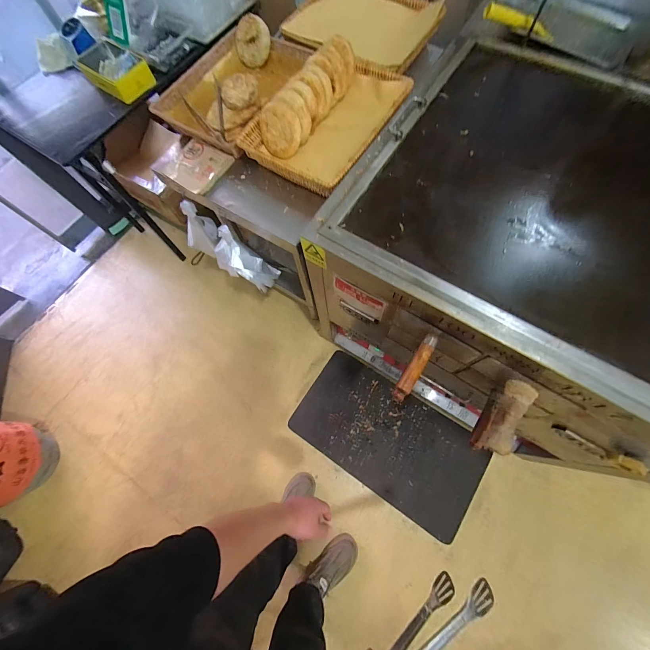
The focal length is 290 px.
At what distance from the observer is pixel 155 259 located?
5.384ft

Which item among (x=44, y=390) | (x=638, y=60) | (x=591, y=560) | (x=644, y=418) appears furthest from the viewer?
(x=44, y=390)

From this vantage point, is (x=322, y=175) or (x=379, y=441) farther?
(x=379, y=441)

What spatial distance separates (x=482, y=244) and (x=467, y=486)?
38.46 inches

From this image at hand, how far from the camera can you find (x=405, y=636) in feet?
1.693

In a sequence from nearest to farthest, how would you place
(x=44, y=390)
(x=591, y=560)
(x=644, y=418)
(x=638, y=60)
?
(x=644, y=418) < (x=638, y=60) < (x=591, y=560) < (x=44, y=390)

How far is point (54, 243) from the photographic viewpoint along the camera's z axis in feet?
6.185

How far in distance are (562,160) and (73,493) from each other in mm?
2083

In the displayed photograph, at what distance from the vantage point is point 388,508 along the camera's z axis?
112.4cm

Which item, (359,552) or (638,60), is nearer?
(638,60)

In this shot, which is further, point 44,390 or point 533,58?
point 44,390

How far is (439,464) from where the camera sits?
1171 millimetres

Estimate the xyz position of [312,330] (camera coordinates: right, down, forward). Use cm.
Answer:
(-5.7, 2.5, 138.7)

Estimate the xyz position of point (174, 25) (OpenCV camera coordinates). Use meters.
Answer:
(-0.543, -1.083, 1.065)

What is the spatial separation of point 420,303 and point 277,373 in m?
0.922

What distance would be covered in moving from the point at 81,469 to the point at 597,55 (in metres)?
2.185

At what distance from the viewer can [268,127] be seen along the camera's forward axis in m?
0.707

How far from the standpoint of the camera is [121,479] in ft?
4.075

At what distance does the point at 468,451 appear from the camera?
1.157m

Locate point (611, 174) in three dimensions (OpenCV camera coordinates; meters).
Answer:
(0.744, -0.390, 0.765)

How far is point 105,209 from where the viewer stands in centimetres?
160.8

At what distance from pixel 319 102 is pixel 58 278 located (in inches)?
71.00

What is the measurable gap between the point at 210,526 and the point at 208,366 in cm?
108.5
